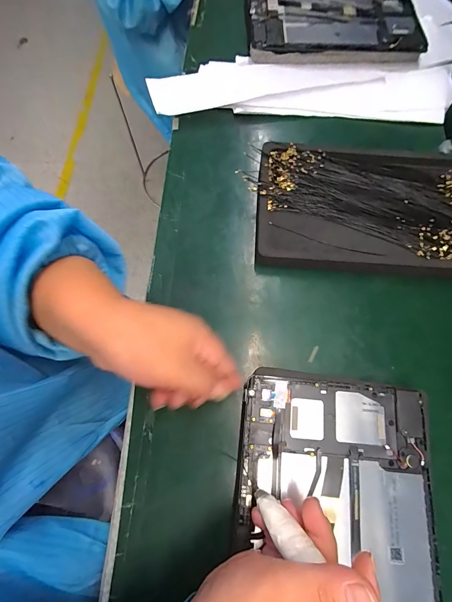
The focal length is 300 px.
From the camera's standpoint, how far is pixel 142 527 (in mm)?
235

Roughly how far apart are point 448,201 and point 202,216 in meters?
0.27

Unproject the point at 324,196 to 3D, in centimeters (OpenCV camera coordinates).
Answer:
(11.1, -11.5, 33.9)

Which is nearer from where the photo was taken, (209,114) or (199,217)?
(199,217)

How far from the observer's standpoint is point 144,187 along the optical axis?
4.444ft

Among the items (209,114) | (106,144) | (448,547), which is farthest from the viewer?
(106,144)

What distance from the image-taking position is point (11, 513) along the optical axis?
0.607 feet

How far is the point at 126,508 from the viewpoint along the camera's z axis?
24.0 cm

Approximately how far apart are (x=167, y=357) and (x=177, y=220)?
0.655ft

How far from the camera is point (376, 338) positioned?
29.4 cm

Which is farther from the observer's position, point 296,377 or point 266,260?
point 266,260

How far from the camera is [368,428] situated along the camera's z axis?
9.24 inches

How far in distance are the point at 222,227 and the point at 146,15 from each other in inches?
21.21

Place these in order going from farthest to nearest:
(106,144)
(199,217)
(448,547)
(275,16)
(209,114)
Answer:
(106,144) → (275,16) → (209,114) → (199,217) → (448,547)

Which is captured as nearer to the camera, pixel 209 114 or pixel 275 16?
pixel 209 114

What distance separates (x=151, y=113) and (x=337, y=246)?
2.713ft

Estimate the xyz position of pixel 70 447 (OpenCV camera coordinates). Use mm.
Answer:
(-128, 122, 241)

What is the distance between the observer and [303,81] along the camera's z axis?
0.43 meters

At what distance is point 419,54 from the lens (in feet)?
1.41

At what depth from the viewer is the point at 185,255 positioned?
336mm

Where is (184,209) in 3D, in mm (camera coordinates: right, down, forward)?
(-48, -105, 359)

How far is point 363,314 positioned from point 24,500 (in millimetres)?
322

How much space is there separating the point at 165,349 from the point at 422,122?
1.437 ft
